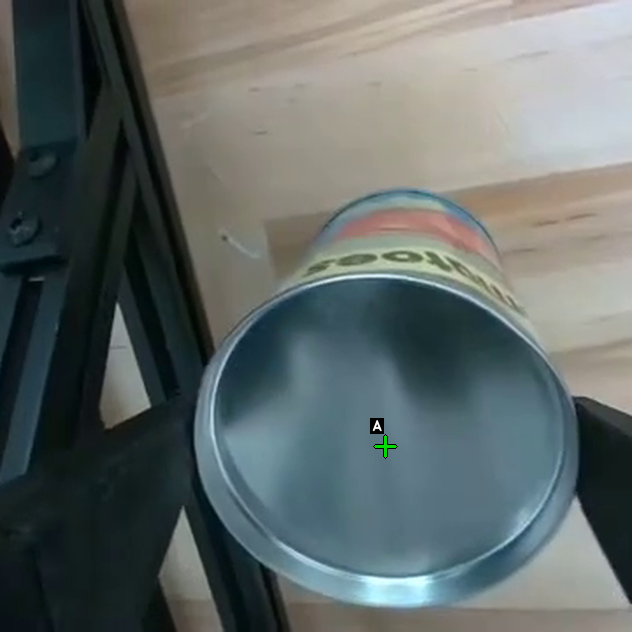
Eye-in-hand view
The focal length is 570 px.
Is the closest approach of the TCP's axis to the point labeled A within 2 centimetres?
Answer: Yes.
